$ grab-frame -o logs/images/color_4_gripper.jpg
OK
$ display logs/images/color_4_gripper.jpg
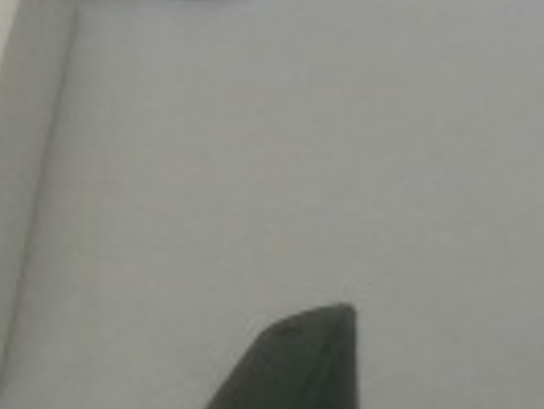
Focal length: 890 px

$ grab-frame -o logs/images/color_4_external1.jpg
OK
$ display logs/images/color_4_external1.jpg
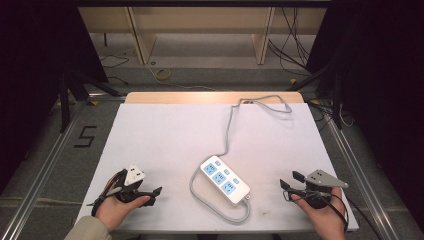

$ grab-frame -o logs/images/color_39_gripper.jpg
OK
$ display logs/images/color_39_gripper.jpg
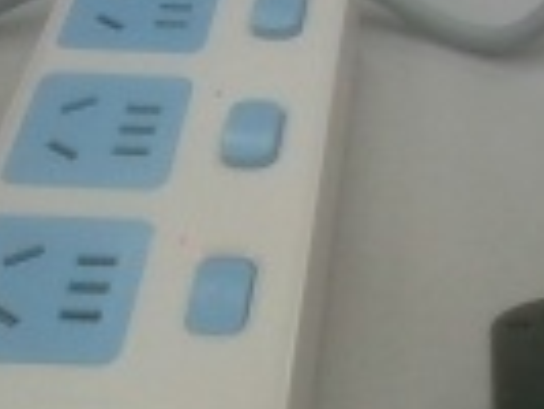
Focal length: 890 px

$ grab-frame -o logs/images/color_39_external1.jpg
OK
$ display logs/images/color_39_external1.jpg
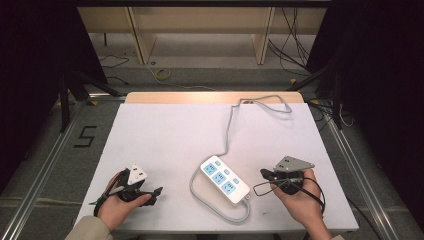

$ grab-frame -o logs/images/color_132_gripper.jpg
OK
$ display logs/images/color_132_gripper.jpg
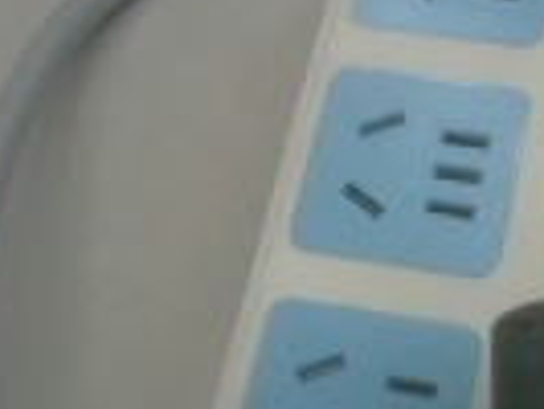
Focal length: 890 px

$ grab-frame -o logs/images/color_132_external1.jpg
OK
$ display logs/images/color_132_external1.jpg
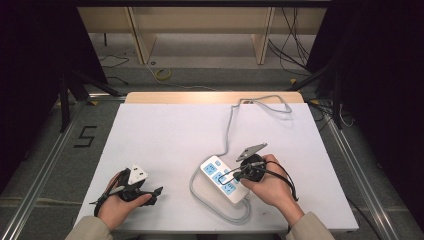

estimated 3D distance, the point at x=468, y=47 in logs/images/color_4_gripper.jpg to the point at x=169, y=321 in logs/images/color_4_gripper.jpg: 11.9 cm
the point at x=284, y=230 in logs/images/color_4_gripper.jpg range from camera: 21.0 cm
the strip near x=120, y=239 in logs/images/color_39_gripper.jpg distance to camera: 18.7 cm
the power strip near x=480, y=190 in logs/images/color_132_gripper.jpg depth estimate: 14.0 cm
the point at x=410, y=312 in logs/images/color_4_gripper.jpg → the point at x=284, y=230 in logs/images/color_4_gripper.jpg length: 3.9 cm
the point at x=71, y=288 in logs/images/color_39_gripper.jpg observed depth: 18.1 cm
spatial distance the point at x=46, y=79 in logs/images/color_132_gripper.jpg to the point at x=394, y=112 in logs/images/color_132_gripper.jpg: 8.2 cm
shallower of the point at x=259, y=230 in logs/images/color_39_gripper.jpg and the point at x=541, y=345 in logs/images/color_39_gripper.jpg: The point at x=541, y=345 in logs/images/color_39_gripper.jpg
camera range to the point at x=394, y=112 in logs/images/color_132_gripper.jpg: 15.0 cm
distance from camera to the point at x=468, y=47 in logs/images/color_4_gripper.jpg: 25.3 cm
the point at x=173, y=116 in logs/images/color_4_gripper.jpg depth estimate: 24.9 cm
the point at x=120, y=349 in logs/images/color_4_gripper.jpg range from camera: 19.2 cm
